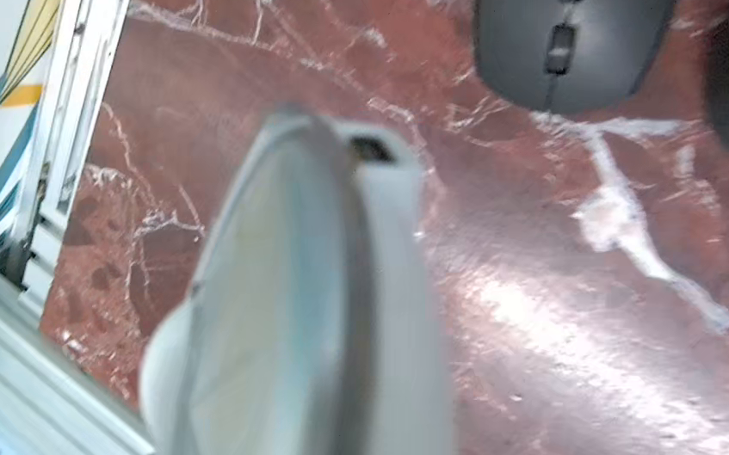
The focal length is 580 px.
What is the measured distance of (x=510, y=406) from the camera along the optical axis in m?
0.29

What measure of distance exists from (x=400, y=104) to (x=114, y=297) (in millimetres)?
201

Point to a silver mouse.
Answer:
(295,393)

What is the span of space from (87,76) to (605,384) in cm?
28.4

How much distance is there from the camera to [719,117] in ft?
0.70

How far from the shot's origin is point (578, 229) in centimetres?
24.8

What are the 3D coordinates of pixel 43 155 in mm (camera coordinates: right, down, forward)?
(-219, -45, 358)

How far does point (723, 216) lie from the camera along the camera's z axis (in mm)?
234

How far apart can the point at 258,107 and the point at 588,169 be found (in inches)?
5.29

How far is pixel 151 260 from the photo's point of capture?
12.13 inches

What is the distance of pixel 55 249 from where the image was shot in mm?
348

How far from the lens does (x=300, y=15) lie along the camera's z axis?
9.31 inches

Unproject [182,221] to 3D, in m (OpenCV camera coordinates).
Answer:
(-0.096, -0.003, 0.293)

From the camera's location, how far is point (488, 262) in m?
0.26

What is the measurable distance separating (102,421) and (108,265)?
0.365ft

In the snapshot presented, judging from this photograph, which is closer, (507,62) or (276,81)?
(507,62)

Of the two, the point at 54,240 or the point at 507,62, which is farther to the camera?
the point at 54,240

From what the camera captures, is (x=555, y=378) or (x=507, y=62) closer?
(x=507, y=62)
